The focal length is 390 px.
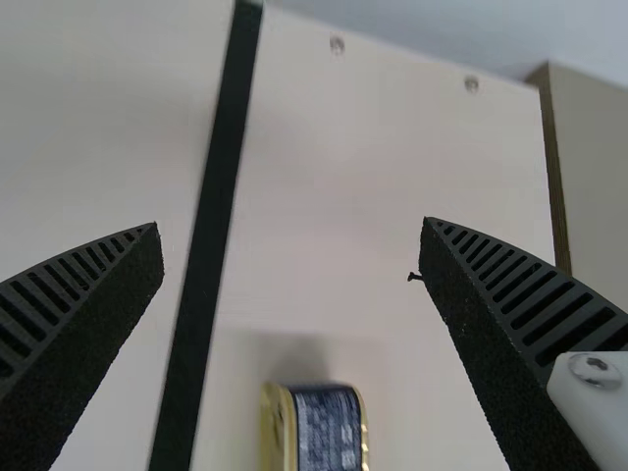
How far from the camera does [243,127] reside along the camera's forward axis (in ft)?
0.920

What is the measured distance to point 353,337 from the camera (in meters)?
0.267

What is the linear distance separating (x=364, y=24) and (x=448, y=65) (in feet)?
0.302

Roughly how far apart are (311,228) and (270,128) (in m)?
0.081

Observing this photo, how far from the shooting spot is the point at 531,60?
0.403 metres

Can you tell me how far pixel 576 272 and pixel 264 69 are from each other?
324mm

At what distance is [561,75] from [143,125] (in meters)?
0.414

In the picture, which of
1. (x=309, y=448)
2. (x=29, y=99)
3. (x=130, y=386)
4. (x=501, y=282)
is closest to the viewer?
(x=501, y=282)

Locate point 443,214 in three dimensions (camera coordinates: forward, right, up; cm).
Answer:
(31.2, 10.4, 1.7)

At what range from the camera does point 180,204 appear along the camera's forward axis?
0.256m

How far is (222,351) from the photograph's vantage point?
0.241 metres

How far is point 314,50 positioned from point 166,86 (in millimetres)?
122

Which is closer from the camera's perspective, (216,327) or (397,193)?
(216,327)

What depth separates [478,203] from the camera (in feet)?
1.064

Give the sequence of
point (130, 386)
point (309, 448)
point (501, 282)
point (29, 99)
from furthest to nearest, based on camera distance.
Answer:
point (29, 99), point (130, 386), point (309, 448), point (501, 282)

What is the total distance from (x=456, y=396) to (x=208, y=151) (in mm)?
250

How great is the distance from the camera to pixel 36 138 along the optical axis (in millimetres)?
241

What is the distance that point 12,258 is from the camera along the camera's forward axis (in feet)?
0.729

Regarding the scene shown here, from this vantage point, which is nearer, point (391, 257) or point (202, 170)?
point (202, 170)

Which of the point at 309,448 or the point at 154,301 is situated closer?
the point at 309,448

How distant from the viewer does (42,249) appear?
0.746 ft

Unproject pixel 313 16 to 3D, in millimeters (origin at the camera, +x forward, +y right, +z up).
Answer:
(361, -1, 206)

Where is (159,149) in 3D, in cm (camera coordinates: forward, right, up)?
(26.0, -10.5, 5.8)
